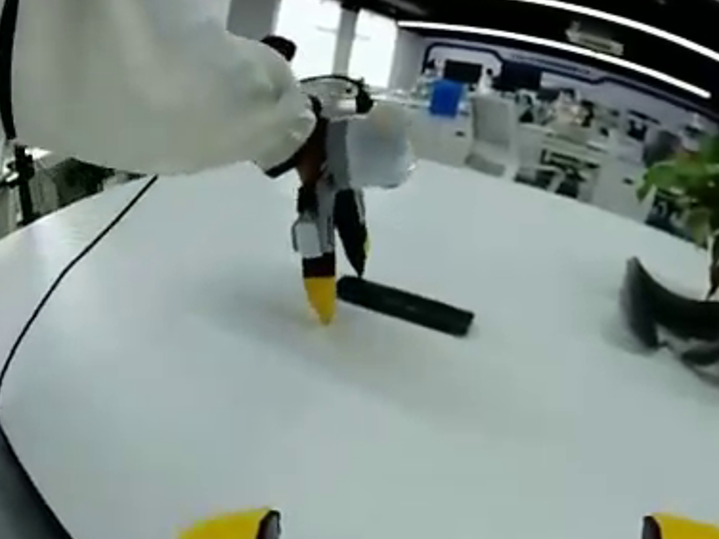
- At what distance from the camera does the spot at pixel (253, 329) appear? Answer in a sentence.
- The camera sees the spot at pixel (253, 329) at a depth of 37.5 cm.
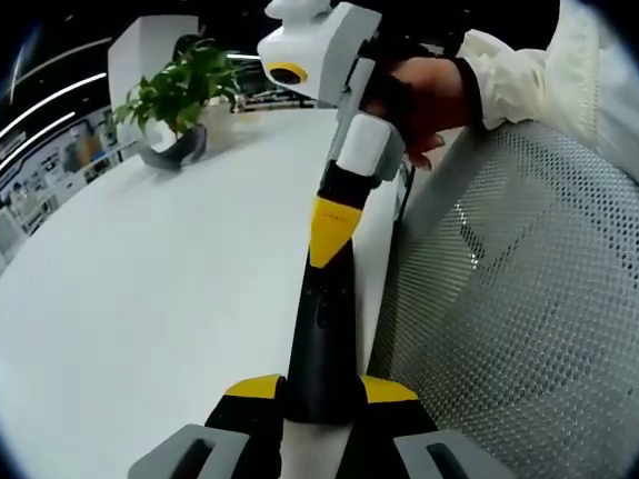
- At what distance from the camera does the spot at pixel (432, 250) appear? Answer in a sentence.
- The camera sees the spot at pixel (432, 250) at a depth of 17.1 cm.
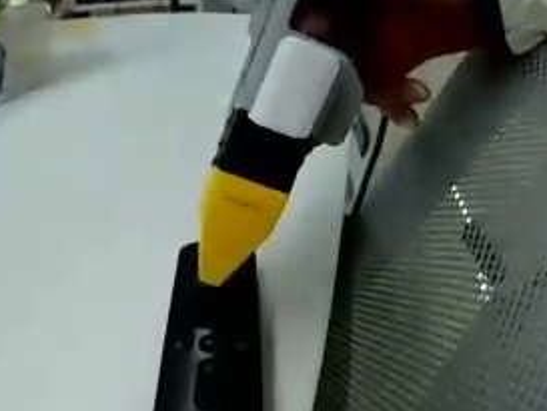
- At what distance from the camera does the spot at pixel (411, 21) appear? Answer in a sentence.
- The camera sees the spot at pixel (411, 21) at a depth of 15.7 cm.
